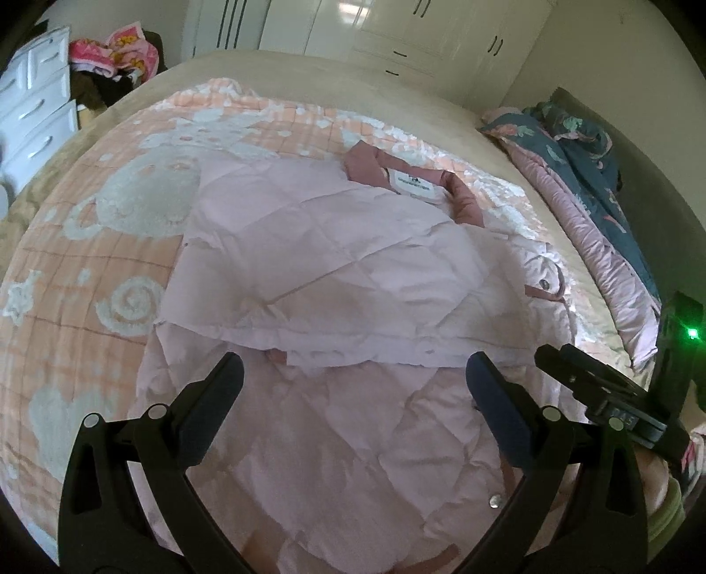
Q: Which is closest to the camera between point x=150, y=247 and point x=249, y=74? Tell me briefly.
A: Point x=150, y=247 is closer to the camera.
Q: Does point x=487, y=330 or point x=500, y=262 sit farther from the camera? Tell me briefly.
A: My answer is point x=500, y=262.
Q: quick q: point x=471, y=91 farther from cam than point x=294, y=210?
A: yes
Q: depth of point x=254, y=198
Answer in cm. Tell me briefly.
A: Somewhere near 21.5 centimeters.
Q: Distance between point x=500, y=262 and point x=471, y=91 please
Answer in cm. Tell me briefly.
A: I get 272.5 centimeters.
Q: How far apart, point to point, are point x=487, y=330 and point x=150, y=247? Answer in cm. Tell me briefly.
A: Around 33.6 centimeters, point to point.
